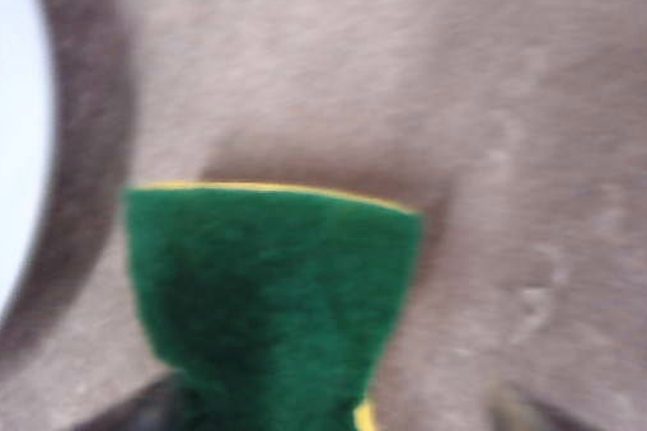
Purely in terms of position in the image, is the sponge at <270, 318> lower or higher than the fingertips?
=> higher
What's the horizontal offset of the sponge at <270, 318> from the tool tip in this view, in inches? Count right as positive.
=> -0.6
